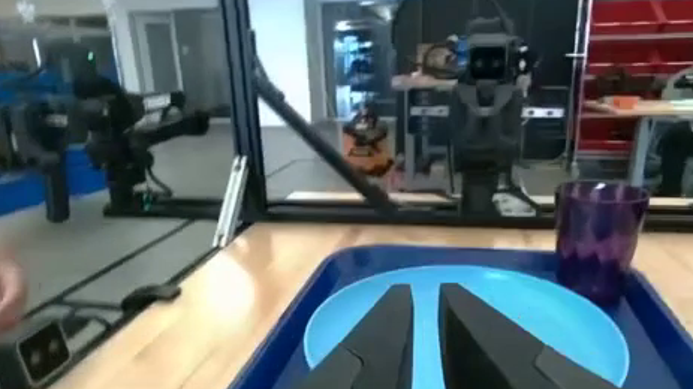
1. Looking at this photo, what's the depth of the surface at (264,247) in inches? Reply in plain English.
The camera sees the surface at (264,247) at a depth of 27.0 inches.
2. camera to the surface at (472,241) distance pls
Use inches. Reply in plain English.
The distance between the lens and the surface at (472,241) is 25.7 inches.
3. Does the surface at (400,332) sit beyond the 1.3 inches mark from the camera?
yes
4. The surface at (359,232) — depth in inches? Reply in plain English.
In camera coordinates, the surface at (359,232) has a depth of 28.4 inches.
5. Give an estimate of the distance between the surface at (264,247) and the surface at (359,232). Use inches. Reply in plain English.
The surface at (359,232) lies at a distance from the surface at (264,247) of about 5.6 inches.
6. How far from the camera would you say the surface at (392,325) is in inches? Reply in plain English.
The camera depth at the surface at (392,325) is 3.1 inches.
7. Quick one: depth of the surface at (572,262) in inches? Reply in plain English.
From the viewpoint of this photo, the surface at (572,262) is 18.7 inches away.
